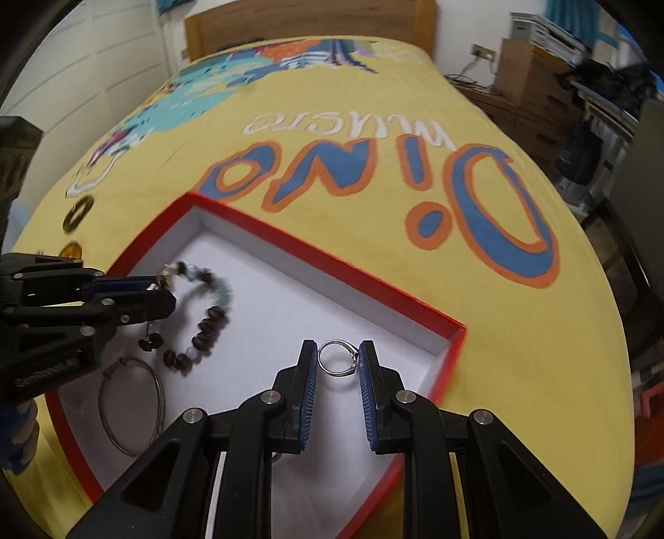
What distance is the spot at (476,353) from the camera at in mm? Answer in a sentence.

The spot at (476,353) sits about 127 millimeters away.

How far does the spot at (285,474) lie from the point of view of this shot in mm? Tell me briefly.

Somewhere near 100 millimeters.

is the spot at (132,321) behind the spot at (384,432) depth-wise

yes

How far into the scene is the spot at (382,341), counting from the camera in mm? Answer in a sentence.

Its depth is about 137 millimeters.

Kindly provide the distance between the spot at (476,353) and the spot at (247,197). Give it in mm. Tell me briefly.

Approximately 209 millimeters.

